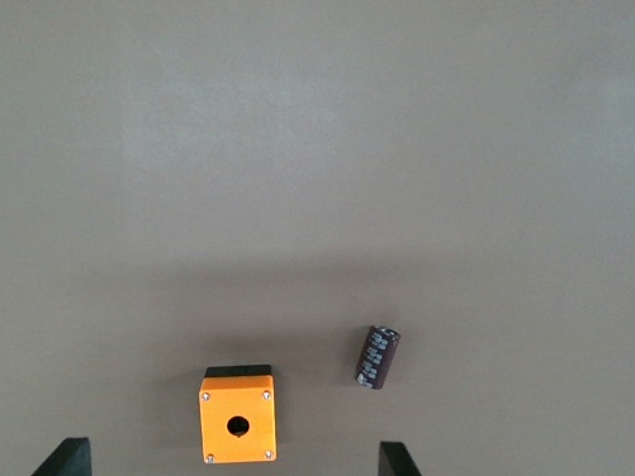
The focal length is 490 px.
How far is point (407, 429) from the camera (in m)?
0.55
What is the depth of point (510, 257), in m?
0.52
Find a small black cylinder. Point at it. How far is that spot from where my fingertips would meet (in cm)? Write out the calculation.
Where the fingertips would meet: at (239, 453), depth ≈ 16.4 cm
Small black cylinder: at (377, 355), depth ≈ 50.7 cm
Forward = object depth − fingertip depth = 50.7 − 16.4 = 34.3 cm
Right of the fingertips ≈ 11.9 cm
Down from the fingertips ≈ 2.3 cm
Straight-line distance = √(forward² + right² + down²) = √(34.3² + 11.9² + 2.3²) = 36.4 cm
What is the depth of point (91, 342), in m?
0.52
